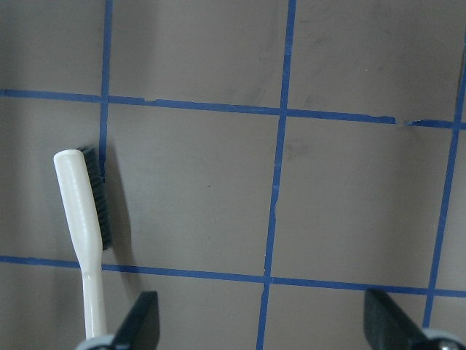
(1) With 20 inches more along my pointing direction, would I still be short of the brush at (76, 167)? Yes or no?
Solution: no
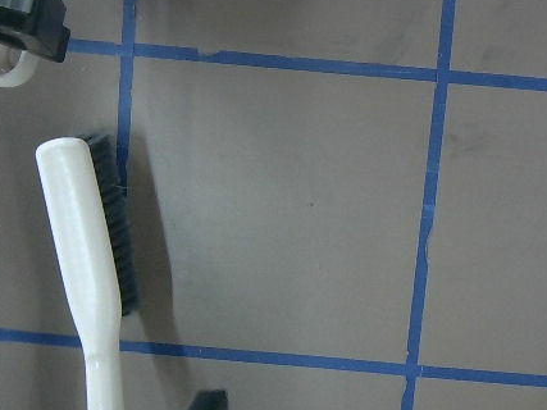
(2) With 6 inches more along my pointing direction, would I still be short of the brush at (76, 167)? Yes or no?
Solution: yes
